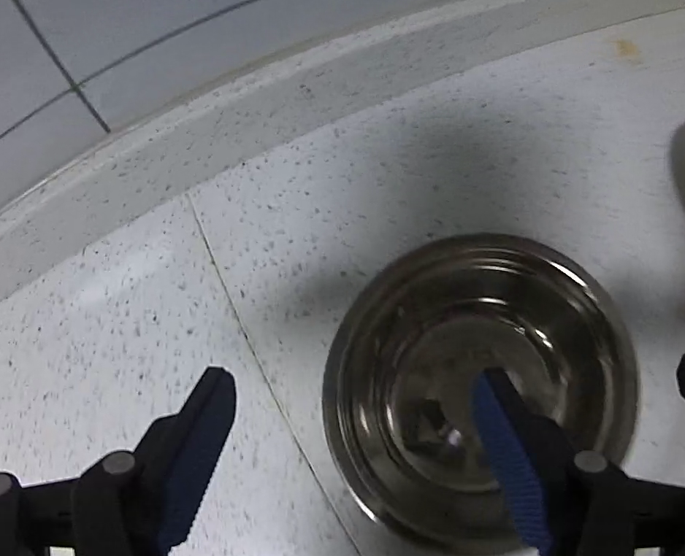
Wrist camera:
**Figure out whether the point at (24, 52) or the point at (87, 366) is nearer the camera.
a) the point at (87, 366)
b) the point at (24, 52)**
b

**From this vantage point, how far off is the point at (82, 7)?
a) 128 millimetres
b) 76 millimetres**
a

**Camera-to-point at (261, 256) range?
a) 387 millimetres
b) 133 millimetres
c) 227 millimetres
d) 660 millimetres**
c

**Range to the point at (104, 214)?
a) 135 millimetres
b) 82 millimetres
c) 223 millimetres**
c

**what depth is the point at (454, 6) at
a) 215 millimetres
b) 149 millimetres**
a

